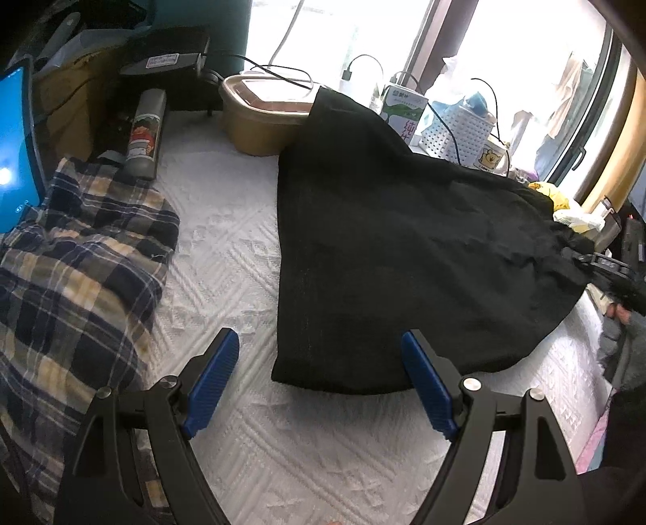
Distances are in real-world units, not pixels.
Q: The spot at (266, 384) and the spot at (510, 359): distance?
A: 6.4 in.
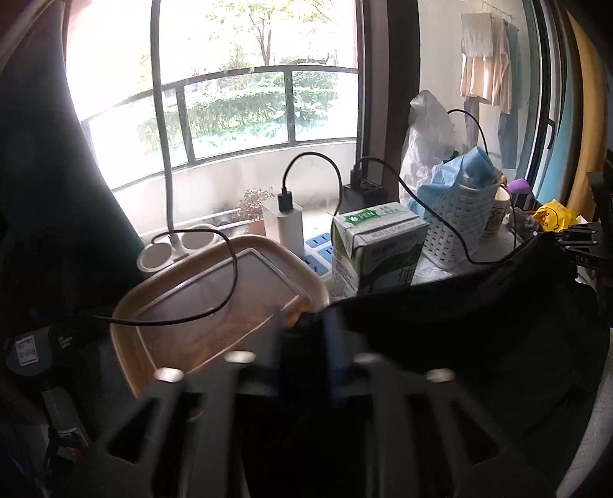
Q: The spot at (399, 255) and the spot at (271, 375): distance?
A: 4.8 in.
